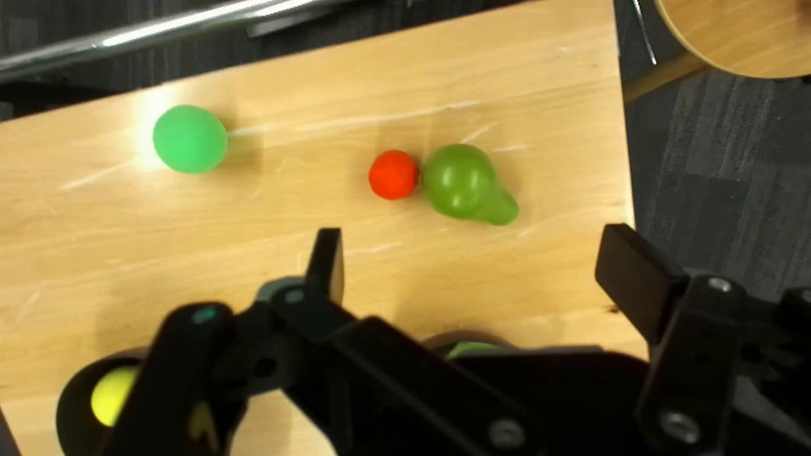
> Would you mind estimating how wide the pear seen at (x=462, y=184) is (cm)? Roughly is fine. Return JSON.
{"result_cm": 6}
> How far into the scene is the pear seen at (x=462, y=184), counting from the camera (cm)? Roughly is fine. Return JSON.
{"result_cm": 39}
